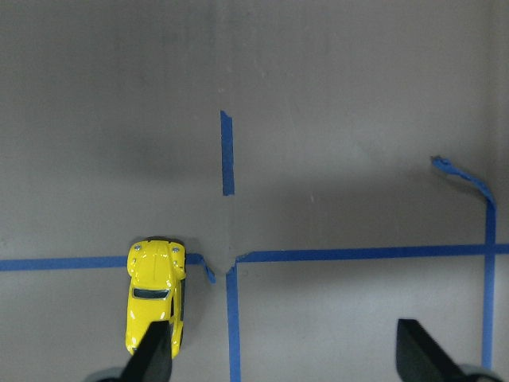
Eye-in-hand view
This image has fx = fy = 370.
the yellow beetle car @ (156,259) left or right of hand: left
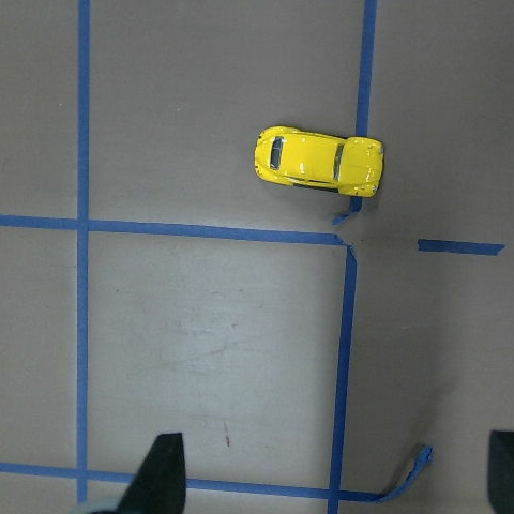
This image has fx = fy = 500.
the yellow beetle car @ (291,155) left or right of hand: left
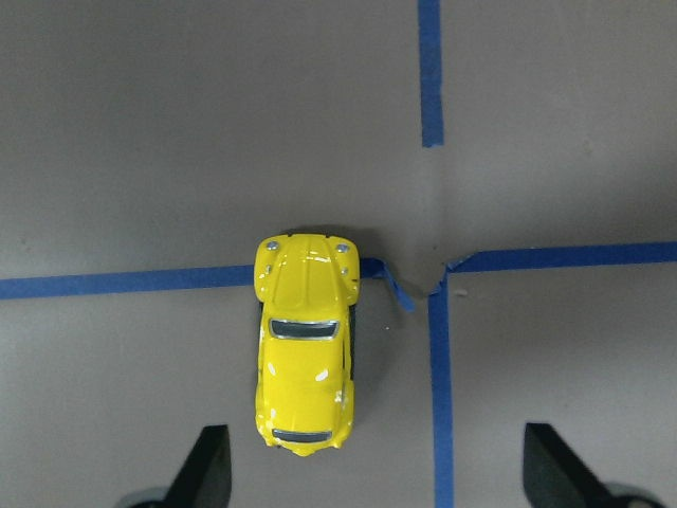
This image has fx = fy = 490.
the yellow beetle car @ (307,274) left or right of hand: left
